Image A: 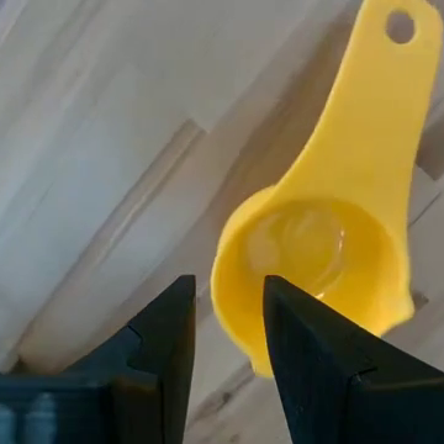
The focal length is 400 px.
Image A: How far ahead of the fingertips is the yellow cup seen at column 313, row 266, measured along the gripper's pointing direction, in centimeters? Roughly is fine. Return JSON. {"value_cm": 6}
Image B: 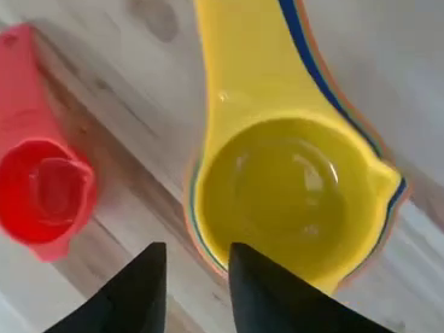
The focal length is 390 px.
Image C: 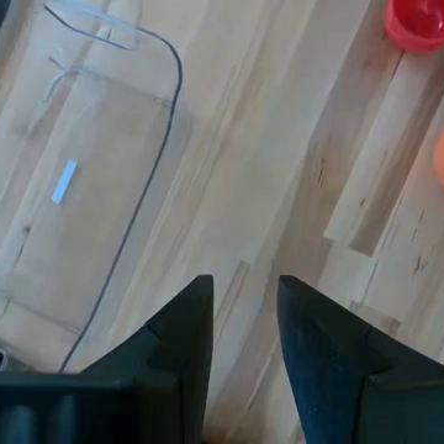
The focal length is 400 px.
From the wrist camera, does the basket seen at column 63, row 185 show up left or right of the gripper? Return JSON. {"value": "left"}
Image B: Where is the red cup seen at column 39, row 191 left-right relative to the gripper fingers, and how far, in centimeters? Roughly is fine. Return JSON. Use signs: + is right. {"right_cm": -9}
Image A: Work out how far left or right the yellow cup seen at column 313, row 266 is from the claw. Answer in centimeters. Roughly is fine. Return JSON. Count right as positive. {"right_cm": 4}
